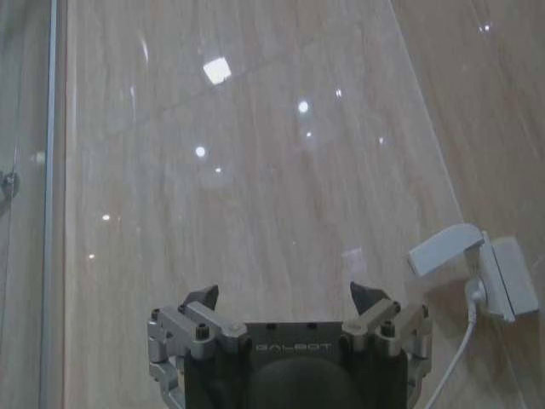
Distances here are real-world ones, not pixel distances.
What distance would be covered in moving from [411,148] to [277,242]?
0.35 metres

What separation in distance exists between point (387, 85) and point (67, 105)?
1043mm

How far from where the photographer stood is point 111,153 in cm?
87.1

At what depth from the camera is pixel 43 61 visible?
0.97 m

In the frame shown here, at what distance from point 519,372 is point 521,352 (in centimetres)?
3.6

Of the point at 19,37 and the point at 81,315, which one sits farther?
the point at 19,37

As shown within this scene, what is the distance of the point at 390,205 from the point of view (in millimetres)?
627

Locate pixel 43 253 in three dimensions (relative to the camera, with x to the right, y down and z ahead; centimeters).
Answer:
(-70.1, 9.8, 81.9)

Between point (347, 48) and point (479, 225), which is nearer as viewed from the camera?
point (479, 225)

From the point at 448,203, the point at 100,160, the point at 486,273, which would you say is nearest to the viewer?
the point at 486,273

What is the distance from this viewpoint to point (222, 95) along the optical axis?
802 millimetres

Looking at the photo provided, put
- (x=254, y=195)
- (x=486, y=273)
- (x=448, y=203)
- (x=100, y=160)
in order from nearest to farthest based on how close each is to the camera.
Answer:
(x=486, y=273), (x=448, y=203), (x=254, y=195), (x=100, y=160)

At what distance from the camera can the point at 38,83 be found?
955 millimetres

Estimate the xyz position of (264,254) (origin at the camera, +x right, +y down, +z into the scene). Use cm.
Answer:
(-3.0, 8.2, 68.5)

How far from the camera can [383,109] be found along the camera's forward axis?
2.198ft

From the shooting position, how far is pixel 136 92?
35.10 inches

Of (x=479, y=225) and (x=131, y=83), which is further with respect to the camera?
(x=131, y=83)

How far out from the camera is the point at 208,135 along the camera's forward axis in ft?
2.59

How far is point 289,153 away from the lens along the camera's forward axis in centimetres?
71.6

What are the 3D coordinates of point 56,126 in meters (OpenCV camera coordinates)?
(-0.740, -0.210, 0.917)

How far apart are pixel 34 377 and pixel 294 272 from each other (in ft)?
2.30

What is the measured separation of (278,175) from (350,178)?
0.593 feet

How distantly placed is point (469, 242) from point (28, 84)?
1337 millimetres
